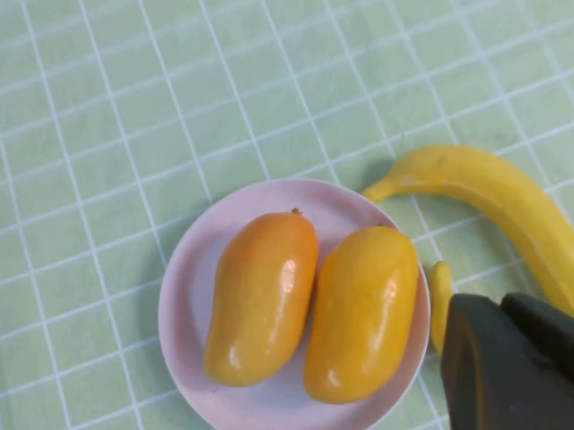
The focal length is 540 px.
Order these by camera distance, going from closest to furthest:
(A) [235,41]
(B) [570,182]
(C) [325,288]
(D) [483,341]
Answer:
1. (D) [483,341]
2. (C) [325,288]
3. (B) [570,182]
4. (A) [235,41]

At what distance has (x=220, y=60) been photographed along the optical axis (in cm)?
44.6

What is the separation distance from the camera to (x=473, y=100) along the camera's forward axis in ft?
1.361

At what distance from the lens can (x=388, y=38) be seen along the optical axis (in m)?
0.435

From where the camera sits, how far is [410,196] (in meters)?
0.399

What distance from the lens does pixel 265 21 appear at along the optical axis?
1.479ft

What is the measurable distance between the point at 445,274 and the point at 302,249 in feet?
0.332

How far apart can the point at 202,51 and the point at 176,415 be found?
0.284 metres

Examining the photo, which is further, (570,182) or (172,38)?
(172,38)

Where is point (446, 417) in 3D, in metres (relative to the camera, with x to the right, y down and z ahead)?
(0.106, 0.128, 0.357)

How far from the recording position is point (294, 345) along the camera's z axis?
34.4 cm

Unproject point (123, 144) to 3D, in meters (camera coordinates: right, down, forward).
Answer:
(-0.128, -0.062, 0.435)

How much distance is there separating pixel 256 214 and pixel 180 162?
79 millimetres

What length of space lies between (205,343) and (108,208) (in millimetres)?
138

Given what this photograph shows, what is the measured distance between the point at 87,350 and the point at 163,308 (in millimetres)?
69

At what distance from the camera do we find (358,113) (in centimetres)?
42.2

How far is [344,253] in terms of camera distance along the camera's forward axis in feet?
1.130

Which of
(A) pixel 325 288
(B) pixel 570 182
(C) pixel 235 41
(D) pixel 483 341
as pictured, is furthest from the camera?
(C) pixel 235 41

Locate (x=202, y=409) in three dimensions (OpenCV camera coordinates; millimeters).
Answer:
(-53, 123, 356)

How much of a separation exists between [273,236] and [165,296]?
94mm

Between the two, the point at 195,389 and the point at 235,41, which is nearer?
the point at 195,389

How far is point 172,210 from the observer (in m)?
0.416
